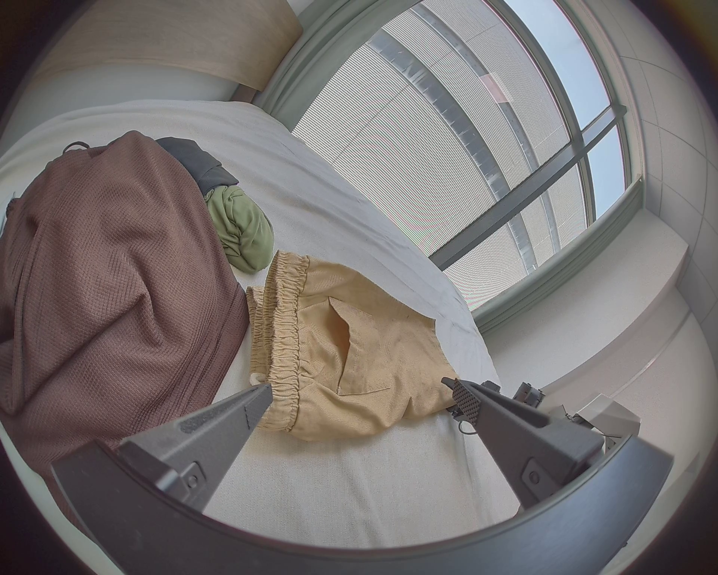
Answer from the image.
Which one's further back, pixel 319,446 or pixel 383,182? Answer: pixel 383,182
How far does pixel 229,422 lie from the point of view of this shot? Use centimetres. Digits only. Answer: 5
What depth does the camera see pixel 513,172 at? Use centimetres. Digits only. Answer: 105
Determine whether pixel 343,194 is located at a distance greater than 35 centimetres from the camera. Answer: yes
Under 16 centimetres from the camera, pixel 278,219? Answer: no
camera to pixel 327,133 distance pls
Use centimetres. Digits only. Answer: 90
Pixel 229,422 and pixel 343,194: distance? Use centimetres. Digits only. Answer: 79
